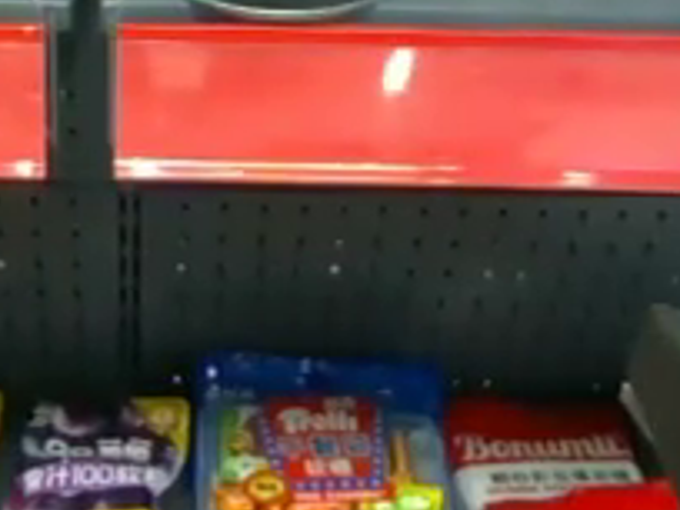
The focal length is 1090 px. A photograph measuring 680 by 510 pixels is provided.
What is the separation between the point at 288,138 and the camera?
11.35 inches

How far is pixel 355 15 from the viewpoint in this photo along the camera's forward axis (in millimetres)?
286

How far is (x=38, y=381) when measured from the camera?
736 mm

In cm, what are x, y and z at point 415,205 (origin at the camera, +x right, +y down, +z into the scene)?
(4.3, -2.8, 68.7)

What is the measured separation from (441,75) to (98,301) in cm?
45.9

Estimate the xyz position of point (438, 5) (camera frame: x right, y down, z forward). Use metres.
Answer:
(0.023, -0.062, 0.293)

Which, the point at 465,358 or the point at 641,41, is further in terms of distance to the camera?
the point at 465,358

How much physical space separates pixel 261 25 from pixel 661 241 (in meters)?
0.505

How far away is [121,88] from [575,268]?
19.80 inches

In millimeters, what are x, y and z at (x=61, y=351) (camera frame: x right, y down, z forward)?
(-191, 66, 727)

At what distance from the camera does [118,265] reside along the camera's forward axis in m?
0.688

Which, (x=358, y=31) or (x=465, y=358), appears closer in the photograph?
(x=358, y=31)

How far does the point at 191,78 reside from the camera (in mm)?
282

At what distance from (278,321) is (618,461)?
0.232m

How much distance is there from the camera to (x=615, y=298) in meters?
0.758

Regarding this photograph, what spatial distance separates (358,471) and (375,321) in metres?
0.116

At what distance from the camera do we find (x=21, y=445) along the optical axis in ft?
2.211

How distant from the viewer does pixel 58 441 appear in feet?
2.211

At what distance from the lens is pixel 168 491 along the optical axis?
2.162 feet

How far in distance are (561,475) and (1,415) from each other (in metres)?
0.360
